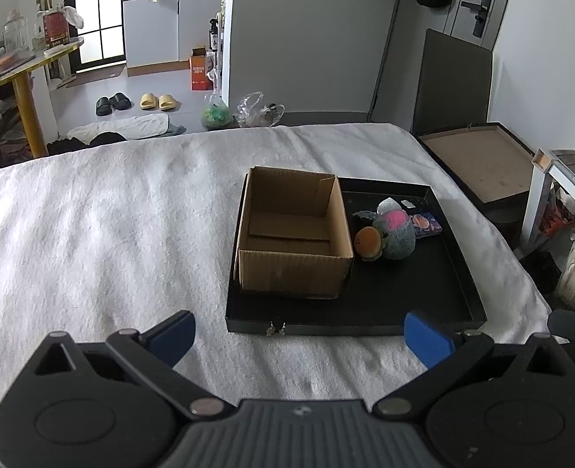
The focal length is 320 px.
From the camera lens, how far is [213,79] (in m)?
1.955

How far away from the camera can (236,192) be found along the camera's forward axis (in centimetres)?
63.8

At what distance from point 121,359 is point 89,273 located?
0.487m

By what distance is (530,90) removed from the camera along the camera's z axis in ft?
2.655

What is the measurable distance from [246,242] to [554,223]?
783mm

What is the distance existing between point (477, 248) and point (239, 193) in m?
0.497

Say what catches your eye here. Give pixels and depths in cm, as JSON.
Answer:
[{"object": "bed", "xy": [89, 242], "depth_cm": 51.2}]

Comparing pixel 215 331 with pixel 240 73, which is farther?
pixel 240 73

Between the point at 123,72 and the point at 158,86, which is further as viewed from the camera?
the point at 123,72

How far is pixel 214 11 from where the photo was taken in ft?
6.863

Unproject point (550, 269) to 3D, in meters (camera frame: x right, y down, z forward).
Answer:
(0.882, 0.119, 0.801)

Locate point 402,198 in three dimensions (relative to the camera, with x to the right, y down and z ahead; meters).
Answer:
(0.248, -0.078, 0.660)

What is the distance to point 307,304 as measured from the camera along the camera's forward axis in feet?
1.490

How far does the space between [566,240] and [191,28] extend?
9.205 ft

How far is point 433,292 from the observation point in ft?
1.609

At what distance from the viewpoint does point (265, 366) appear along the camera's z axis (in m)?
0.398

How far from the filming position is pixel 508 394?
0.174ft

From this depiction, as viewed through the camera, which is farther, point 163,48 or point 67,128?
point 163,48
